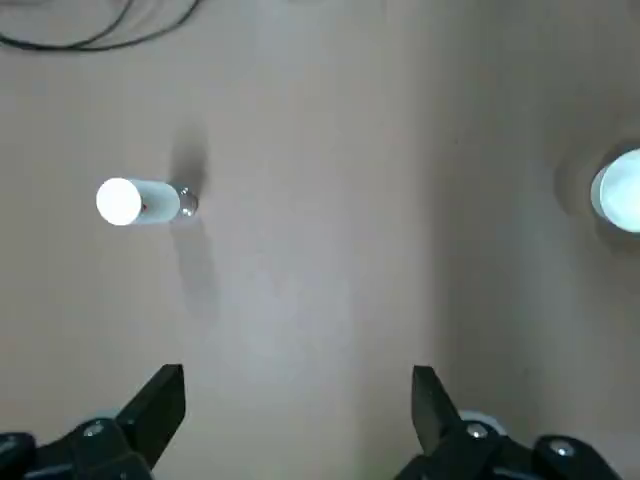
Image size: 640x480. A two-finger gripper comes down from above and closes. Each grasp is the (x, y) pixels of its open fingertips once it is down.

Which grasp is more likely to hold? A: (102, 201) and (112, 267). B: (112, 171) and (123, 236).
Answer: B

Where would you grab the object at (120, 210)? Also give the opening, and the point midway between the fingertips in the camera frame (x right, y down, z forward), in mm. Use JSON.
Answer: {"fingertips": [[131, 171], [132, 230]], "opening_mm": 78, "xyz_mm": [-251, -58, 511]}

